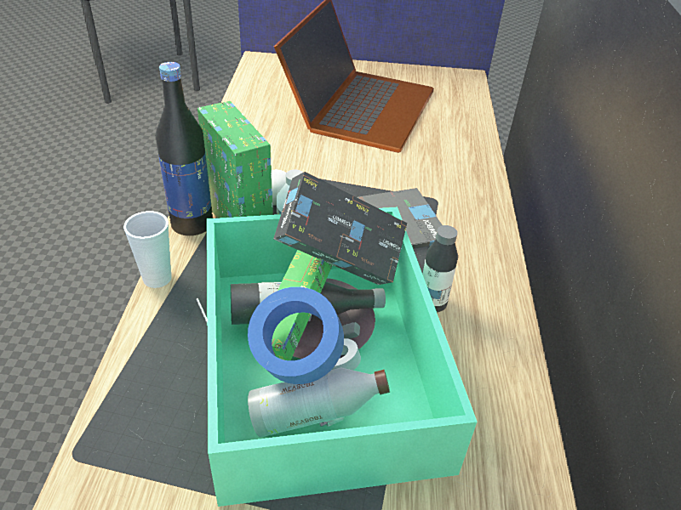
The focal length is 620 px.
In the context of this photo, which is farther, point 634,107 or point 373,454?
point 634,107

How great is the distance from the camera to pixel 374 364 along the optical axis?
0.91 metres

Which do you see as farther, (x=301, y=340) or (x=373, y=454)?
(x=301, y=340)

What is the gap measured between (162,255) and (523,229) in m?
0.94

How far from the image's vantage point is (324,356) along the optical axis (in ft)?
2.43

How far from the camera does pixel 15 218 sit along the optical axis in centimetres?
205.4

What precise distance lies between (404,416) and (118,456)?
373 millimetres

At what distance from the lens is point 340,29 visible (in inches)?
60.21

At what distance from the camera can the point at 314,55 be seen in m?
1.41

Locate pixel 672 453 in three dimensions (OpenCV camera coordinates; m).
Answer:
(0.406, 0.244, 0.762)

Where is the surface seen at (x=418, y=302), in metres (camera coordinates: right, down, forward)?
(0.110, 0.067, 0.876)

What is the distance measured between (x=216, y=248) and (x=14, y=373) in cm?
95.1

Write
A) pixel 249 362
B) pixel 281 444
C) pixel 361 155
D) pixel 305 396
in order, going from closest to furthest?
1. pixel 281 444
2. pixel 305 396
3. pixel 249 362
4. pixel 361 155

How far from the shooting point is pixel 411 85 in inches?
61.02

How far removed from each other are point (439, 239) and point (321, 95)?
648 mm

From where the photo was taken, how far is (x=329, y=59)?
1472 millimetres

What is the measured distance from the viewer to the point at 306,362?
0.74 m
